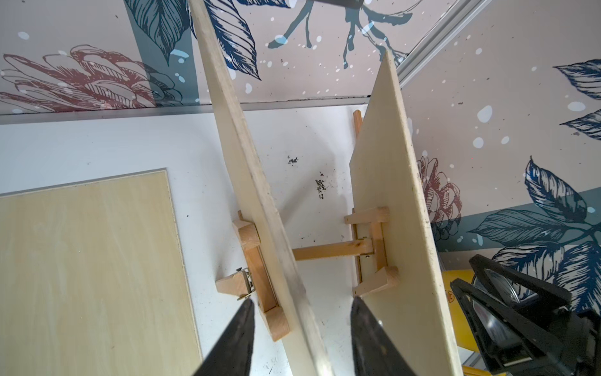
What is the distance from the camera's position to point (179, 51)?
39.0cm

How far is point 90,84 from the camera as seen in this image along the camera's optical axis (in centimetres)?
38.2

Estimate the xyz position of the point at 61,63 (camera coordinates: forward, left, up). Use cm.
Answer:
(33.9, 37.8, 18.4)

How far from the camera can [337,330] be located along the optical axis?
449 mm

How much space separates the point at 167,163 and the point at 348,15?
45.9 cm

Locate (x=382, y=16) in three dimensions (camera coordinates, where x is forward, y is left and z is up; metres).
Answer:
(0.466, -0.180, 0.351)

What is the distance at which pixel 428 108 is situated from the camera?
609 mm

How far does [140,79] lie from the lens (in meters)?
0.41

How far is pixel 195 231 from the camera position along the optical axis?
1.320 feet

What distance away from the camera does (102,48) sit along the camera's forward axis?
34.1cm

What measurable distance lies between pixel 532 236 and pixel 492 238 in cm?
7.7

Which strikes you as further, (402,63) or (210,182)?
(402,63)

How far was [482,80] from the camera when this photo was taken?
486 mm

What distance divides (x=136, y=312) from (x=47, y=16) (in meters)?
0.40

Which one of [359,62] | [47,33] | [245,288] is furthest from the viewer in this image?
[359,62]

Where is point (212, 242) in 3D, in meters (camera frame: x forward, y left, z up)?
(0.408, 0.165, -0.095)

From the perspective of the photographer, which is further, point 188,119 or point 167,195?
point 188,119

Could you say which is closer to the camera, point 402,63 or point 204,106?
point 204,106

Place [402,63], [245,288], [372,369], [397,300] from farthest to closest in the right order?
[402,63], [397,300], [245,288], [372,369]

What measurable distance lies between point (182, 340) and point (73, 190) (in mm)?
283

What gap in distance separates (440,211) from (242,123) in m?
0.69

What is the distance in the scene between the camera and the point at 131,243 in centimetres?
35.4

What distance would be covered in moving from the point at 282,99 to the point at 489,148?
0.52 m
